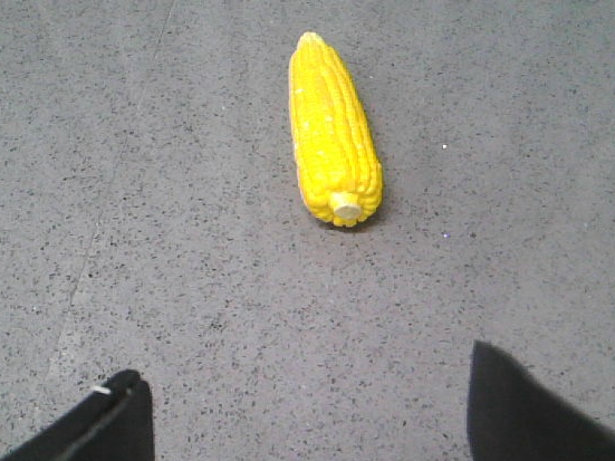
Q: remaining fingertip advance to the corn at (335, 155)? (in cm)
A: 22.0
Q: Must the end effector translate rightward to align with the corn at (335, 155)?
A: Yes
